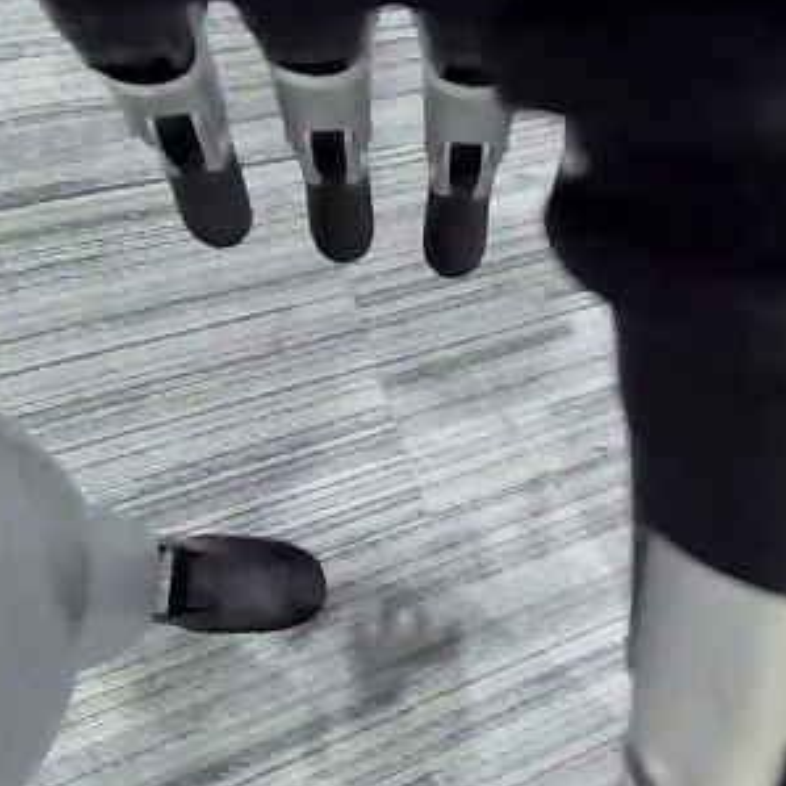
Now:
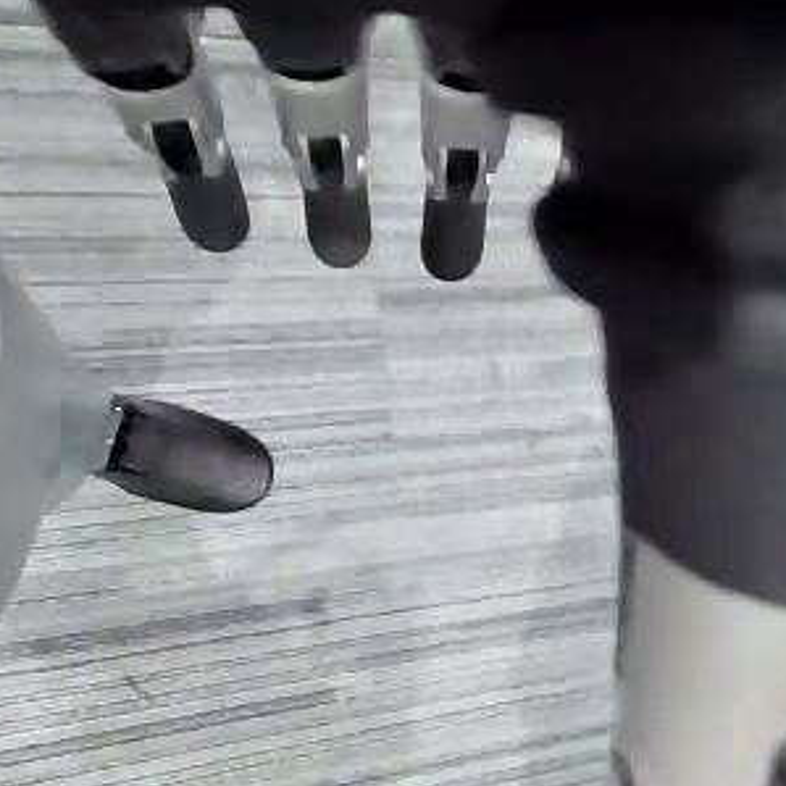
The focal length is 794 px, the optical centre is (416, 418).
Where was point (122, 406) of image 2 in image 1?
[171, 549]
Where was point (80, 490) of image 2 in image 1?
[144, 639]
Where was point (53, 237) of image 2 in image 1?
[70, 405]
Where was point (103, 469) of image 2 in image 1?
[165, 613]
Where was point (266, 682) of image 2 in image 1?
[364, 782]
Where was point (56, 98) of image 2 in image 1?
[45, 275]
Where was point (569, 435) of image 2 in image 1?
[591, 471]
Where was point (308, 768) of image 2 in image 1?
out of view
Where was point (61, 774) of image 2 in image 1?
out of view
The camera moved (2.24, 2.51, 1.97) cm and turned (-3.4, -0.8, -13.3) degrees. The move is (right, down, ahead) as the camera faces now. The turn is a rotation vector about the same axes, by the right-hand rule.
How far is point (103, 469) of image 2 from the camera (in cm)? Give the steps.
Same point in image 1: (165, 613)
Lens distortion: small
Without the rotation = (165, 613) rotated by (3.4, 0.8, 13.3) degrees = (148, 503)
Shift in x = 148 - 103 = 45 px
Pixels from centre = 148 - 416 = -268 px
Depth = (focal length · move right - pixels from centre · move ahead) / shift = (794 · 2.24 - (-268) · 1.97) / 45 = (1778.56 - (-527.96)) / 45 = 2306.52 / 45 = 51.3 cm
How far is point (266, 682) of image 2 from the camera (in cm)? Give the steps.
Same point in image 1: (364, 782)
Lens distortion: small
Without the rotation = (364, 782) rotated by (3.4, 0.8, 13.3) degrees = (301, 707)
Shift in x = 301 - 266 = 35 px
Pixels from centre = 301 - 416 = -115 px
Depth = (focal length · move right - pixels from centre · move ahead) / shift = (794 · 2.24 - (-115) · 1.97) / 35 = (1778.56 - (-226.55)) / 35 = 2005.11 / 35 = 57.3 cm
